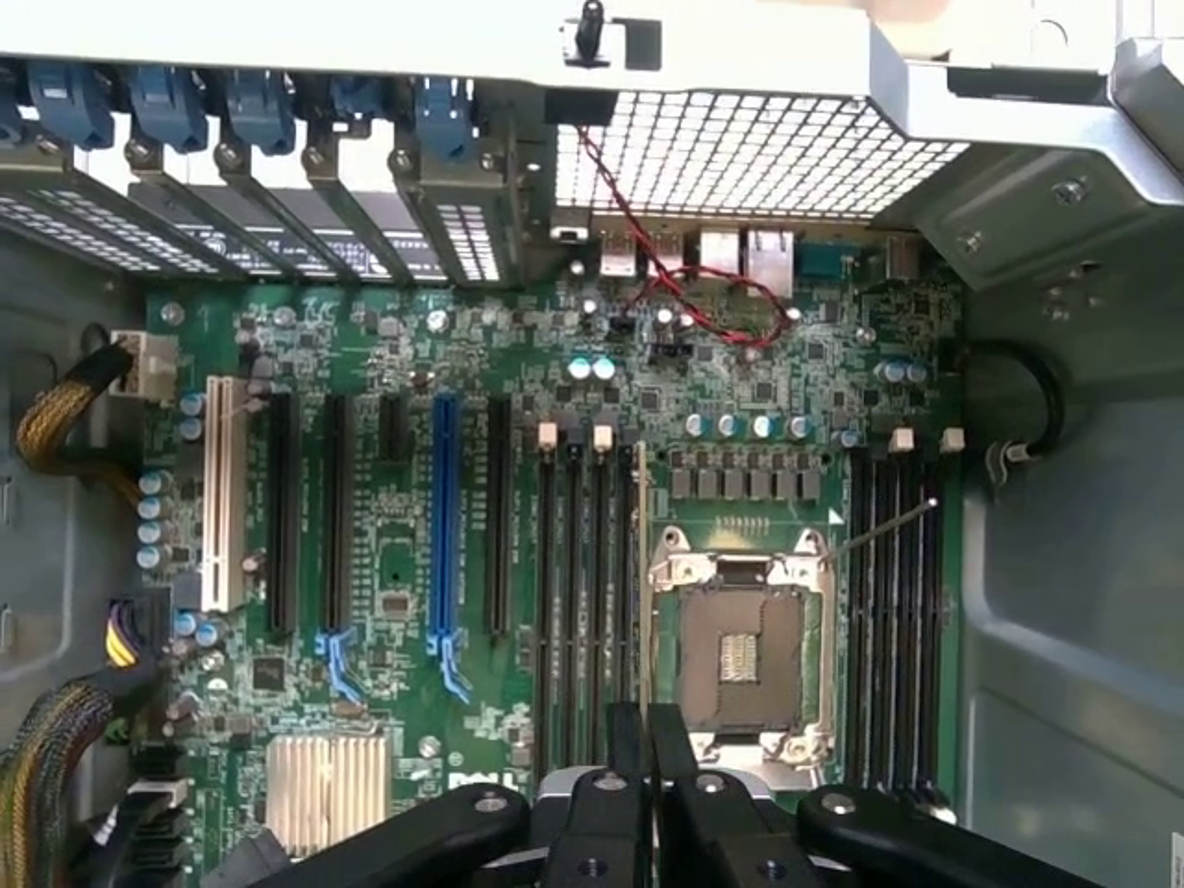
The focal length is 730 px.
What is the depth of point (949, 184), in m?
0.217
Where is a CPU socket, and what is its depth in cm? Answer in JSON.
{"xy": [739, 648], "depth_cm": 28.9}
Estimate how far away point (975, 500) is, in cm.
29.2
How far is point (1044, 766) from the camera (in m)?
0.246
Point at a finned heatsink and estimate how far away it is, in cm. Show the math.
Position in the image: (324, 787)
Endpoints: (267, 794), (389, 794)
Size in pixels = 389 - 267 = 122 px
Real size ~ 4.6 cm
Distance = focal length * real size / size in pixels = 730 * 4.6 / 122 = 27.5 cm
